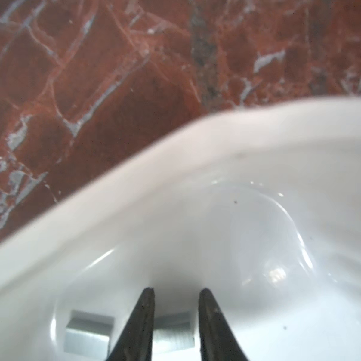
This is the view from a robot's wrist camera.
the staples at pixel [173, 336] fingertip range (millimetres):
19
